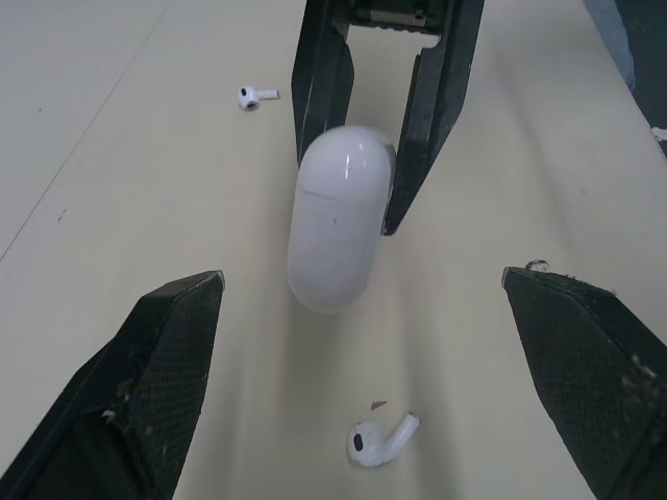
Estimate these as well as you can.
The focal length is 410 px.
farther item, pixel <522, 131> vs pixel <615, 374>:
pixel <522, 131>
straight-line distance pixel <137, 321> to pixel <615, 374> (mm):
79
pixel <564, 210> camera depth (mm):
224
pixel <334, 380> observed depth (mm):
184
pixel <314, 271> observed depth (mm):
92
